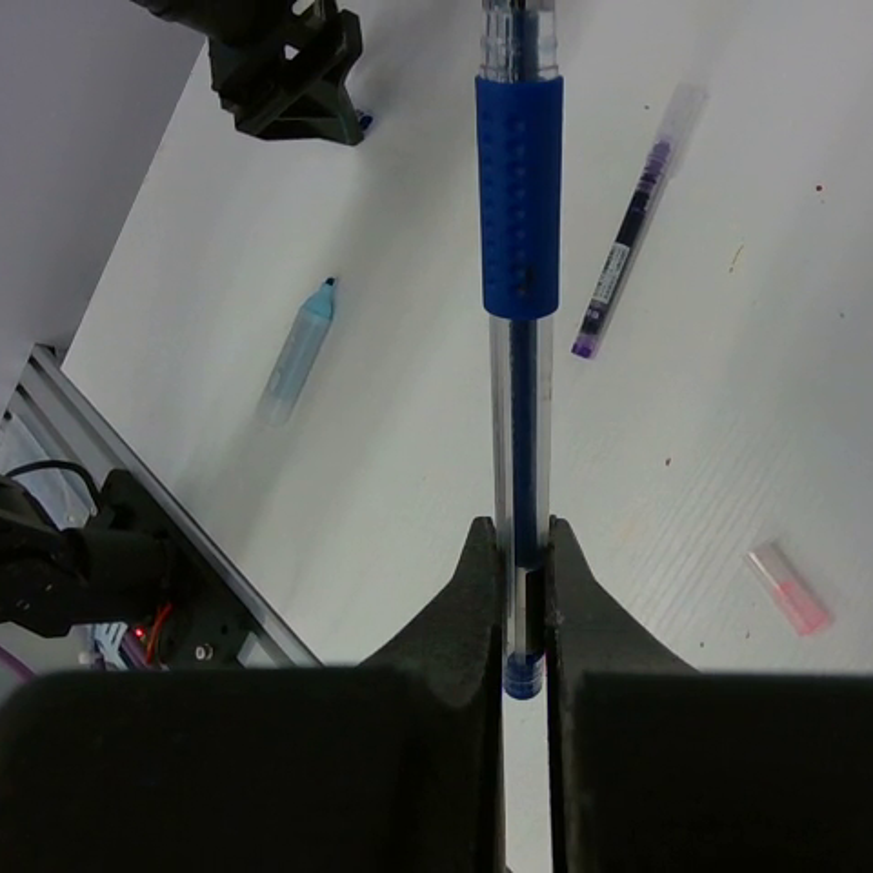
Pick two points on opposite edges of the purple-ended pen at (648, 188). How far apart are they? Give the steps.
Physical size ≈ 14.4 cm
Opposite edges: (578, 353), (693, 86)
Size in the image = √((693 - 578)² + (353 - 86)²) = 291 px
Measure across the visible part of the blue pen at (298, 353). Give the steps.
Physical size ≈ 10.5 cm
Opposite edges: (268, 425), (331, 278)
Size in the image = √((331 - 268)² + (425 - 278)²) = 160 px
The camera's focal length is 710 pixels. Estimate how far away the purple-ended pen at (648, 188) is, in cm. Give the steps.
Depth = focal length × physical size / size in the image = 710 × 14.4 / 291 = 35.1 cm
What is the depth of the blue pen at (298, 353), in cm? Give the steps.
Depth = focal length × physical size / size in the image = 710 × 10.5 / 160 = 46.6 cm
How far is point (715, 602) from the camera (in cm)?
30.7
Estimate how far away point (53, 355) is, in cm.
65.5
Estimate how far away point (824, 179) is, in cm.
31.0
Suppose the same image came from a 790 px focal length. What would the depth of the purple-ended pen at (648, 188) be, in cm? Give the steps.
Depth = focal length × physical size / size in the image = 790 × 14.4 / 291 = 39.1 cm
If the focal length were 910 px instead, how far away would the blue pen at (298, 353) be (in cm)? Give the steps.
Depth = focal length × physical size / size in the image = 910 × 10.5 / 160 = 59.7 cm
